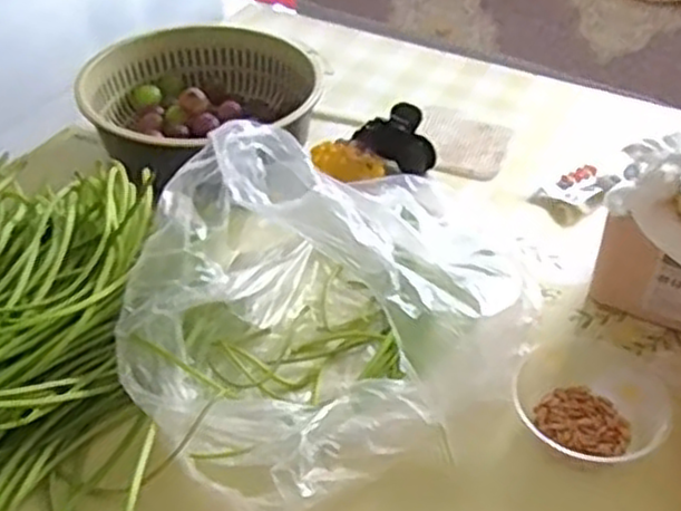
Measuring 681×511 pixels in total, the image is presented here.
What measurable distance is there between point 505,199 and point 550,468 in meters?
0.326

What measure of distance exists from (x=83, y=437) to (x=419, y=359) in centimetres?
23.8

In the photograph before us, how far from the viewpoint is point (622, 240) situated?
2.068ft

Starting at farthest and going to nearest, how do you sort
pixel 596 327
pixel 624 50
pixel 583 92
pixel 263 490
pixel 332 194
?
pixel 624 50
pixel 583 92
pixel 596 327
pixel 332 194
pixel 263 490

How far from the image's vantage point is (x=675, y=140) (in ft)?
1.920

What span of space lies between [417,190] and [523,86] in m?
0.306

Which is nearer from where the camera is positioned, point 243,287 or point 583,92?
point 243,287

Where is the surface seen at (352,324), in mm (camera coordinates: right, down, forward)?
(10, 55, 653)

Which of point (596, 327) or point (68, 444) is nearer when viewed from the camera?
point (68, 444)

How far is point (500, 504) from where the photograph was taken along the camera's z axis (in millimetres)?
531

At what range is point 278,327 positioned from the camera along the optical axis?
63.0 cm

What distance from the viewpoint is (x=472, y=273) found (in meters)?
0.597

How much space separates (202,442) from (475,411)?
0.605ft

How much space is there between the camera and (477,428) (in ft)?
1.818

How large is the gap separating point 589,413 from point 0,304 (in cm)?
41.4

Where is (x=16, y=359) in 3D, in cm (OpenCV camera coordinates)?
(-20.9, 6.8, 54.7)

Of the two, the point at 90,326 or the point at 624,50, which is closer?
the point at 90,326

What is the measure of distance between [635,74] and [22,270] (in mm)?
1056

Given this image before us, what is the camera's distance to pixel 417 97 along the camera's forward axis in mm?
912

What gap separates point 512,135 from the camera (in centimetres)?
88.1

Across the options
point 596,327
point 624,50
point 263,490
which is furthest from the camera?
point 624,50

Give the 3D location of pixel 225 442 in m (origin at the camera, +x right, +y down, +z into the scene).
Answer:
(-0.073, 0.120, 0.532)

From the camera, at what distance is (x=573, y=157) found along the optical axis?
0.880 meters
